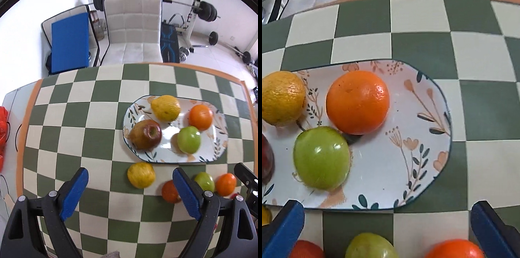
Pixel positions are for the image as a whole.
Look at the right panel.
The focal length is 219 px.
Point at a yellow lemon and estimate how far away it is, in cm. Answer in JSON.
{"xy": [278, 102], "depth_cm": 19.6}
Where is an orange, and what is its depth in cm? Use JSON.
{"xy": [357, 102], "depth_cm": 19.2}
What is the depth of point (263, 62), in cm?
28.6
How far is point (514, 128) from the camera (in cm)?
22.7
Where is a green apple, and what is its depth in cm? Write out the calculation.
Pixel: (322, 157)
Endpoints: (321, 126), (321, 190)
Size in pixels = 190 − 126 = 64 px
True size ≈ 6.1 cm
Depth = focal length × true size ÷ size in pixels = 219 × 6.1 ÷ 64 = 20.9 cm
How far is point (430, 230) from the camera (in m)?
0.216
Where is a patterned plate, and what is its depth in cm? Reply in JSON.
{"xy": [417, 149], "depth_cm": 22.4}
